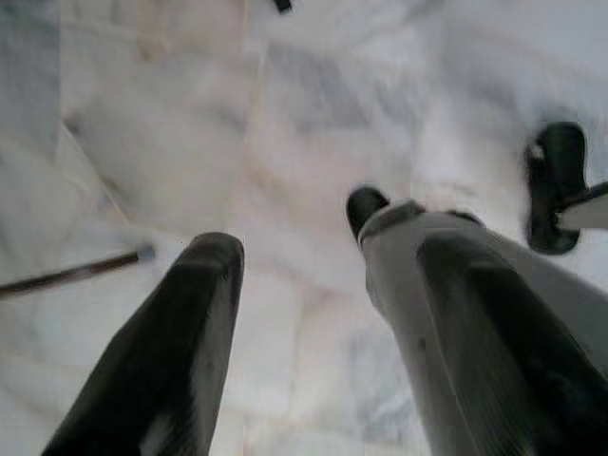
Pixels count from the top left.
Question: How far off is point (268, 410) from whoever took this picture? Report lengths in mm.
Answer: 677

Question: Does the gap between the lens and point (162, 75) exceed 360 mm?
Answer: yep

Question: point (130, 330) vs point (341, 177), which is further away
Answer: point (341, 177)

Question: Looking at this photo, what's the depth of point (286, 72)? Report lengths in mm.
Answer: 604

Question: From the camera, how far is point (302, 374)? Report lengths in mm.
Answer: 661

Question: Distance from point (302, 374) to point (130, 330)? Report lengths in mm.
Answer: 642

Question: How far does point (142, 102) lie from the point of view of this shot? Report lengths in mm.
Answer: 632

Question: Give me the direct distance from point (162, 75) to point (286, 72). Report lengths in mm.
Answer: 202

